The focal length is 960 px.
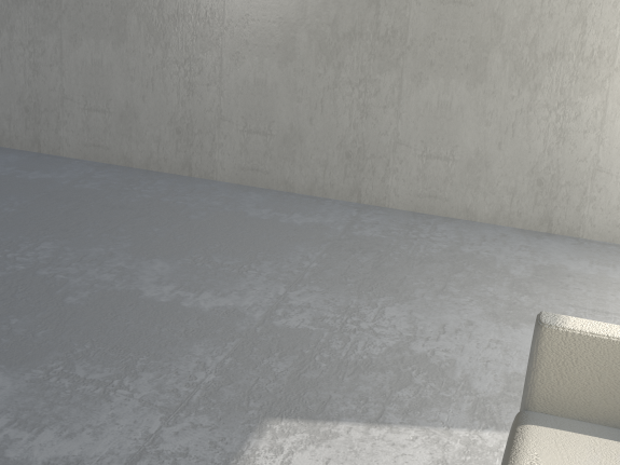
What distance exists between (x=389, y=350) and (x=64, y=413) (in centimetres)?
122

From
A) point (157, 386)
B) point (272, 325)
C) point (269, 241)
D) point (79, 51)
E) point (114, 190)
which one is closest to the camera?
point (157, 386)

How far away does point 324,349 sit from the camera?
3451mm

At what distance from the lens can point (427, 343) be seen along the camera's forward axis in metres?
3.57

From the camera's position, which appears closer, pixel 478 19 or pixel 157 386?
pixel 157 386

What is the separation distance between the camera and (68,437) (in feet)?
9.00

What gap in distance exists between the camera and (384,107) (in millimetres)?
5033

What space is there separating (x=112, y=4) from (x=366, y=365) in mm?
2923

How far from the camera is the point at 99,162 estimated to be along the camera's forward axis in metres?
5.62

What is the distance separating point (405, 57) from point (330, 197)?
2.84ft

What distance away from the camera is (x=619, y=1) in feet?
15.0

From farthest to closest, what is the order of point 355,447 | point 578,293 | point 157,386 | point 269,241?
point 269,241 > point 578,293 > point 157,386 > point 355,447

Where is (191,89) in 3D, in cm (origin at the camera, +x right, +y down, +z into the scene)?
(-66, -80, 532)

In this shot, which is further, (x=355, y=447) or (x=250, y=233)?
(x=250, y=233)

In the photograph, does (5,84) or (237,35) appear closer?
(237,35)

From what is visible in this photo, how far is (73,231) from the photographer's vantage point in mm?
4433

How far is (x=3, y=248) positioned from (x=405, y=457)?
7.20ft

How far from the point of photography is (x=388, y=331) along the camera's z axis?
3.64 m

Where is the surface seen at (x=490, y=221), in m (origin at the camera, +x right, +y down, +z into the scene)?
(0.93, -0.06, 5.04)

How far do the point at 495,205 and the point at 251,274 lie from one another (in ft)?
5.08

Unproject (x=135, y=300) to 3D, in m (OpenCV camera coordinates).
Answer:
(-0.69, 0.27, 3.73)

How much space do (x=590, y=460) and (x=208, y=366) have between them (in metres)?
1.46

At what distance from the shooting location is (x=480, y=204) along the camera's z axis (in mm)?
5030
